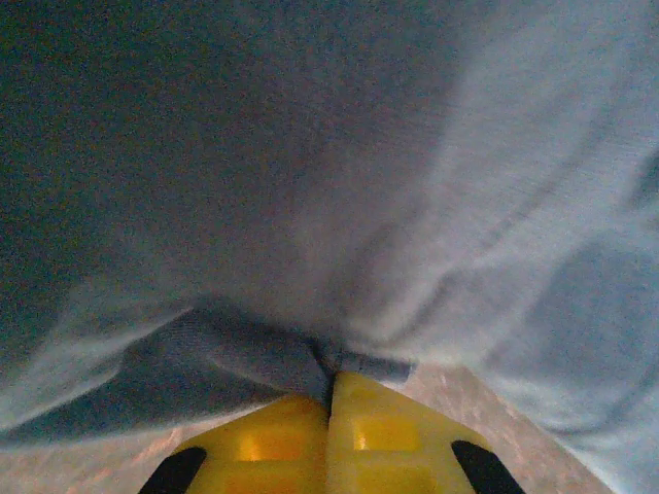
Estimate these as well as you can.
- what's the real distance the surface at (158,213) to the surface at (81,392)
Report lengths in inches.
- 2.0 inches
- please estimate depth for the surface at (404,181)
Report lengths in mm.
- 93 millimetres
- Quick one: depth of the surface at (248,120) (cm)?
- 8.7 centimetres
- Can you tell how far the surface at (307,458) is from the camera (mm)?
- 68 millimetres
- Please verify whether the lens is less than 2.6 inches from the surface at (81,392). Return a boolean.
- false
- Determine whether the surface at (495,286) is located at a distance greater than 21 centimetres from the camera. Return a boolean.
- false
